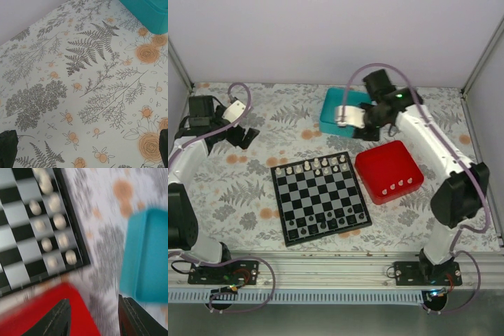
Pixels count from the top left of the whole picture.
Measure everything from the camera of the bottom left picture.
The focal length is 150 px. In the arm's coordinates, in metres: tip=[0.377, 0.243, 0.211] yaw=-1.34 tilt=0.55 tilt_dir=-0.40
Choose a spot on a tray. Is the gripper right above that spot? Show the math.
Tray: at (33, 318)
Going straight down, the gripper lands at: (64, 272)
Offset right in the image ≈ -0.054 m
Offset up in the image ≈ -0.083 m
Image right, in the arm's axes = (cos(yaw), sin(yaw)) = (cos(-1.34), sin(-1.34)) = (0.229, -0.973)
Image up, in the arm's axes = (-sin(yaw), cos(yaw)) = (0.973, 0.229)
Move = offset right × image right + offset up × image up = -0.054 × (0.229, -0.973) + (-0.083) × (0.973, 0.229) = (-0.093, 0.034) m
Goal = tip + move = (0.377, 0.243) + (-0.093, 0.034) = (0.284, 0.277) m
Length of the move = √((-0.093)² + 0.034²) = 0.099 m
Lined up (within 0.02 m)? 0.099 ≥ 0.02, so no
